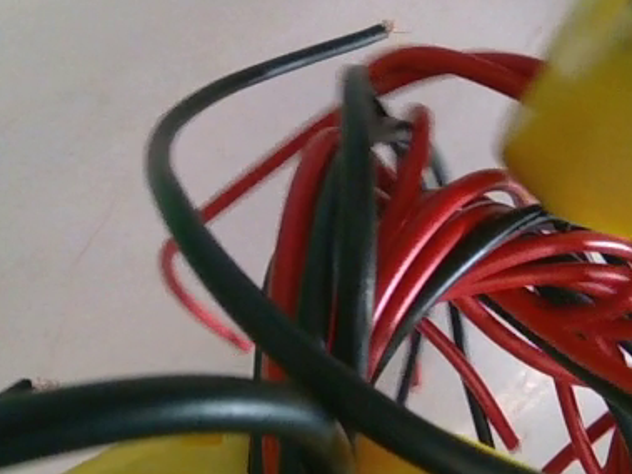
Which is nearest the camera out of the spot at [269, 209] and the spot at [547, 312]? Should be the spot at [547, 312].
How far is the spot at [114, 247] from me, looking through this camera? Around 20.8 cm.
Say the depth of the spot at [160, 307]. 21.0 cm.
